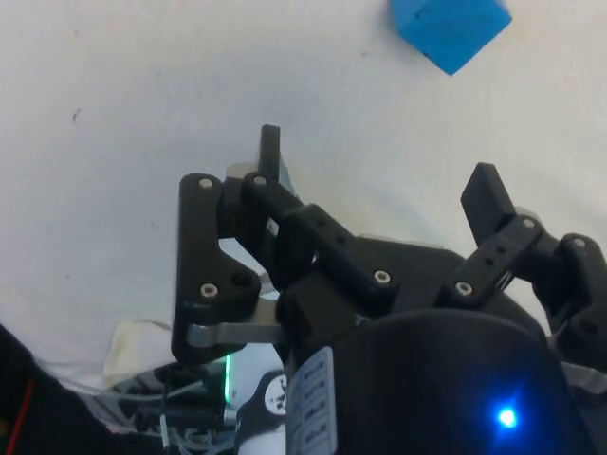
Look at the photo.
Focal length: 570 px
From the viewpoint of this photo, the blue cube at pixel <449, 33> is 34.3 cm away.
